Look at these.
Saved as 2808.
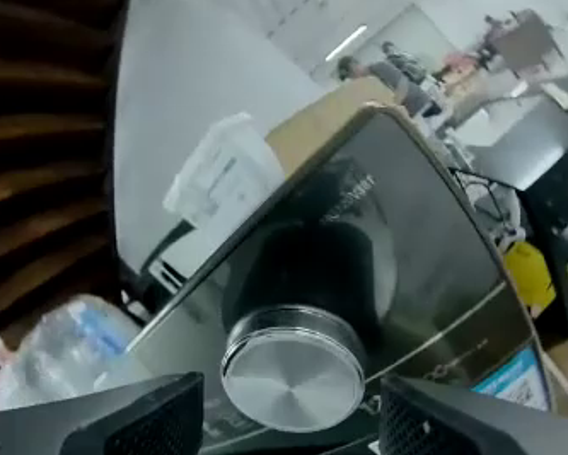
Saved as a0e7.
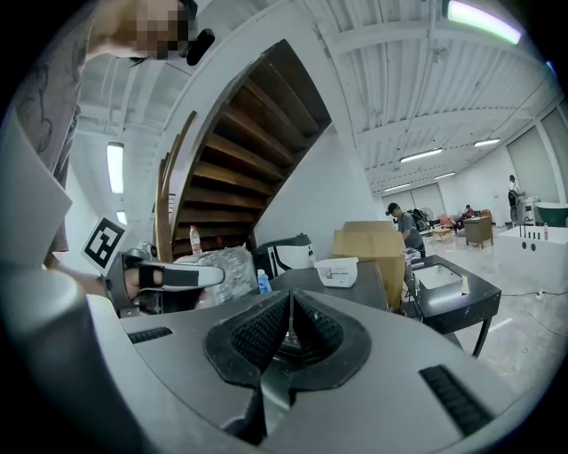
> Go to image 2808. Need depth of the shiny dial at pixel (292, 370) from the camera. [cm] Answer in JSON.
{"result_cm": 9.3}
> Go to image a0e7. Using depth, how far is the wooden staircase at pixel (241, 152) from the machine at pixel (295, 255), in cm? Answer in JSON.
{"result_cm": 119.0}
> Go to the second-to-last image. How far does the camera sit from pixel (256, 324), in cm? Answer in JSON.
{"result_cm": 10.0}
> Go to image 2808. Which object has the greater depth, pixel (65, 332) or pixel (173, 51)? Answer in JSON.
{"result": "pixel (173, 51)"}
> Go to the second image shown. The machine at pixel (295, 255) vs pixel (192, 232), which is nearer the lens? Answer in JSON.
{"result": "pixel (192, 232)"}
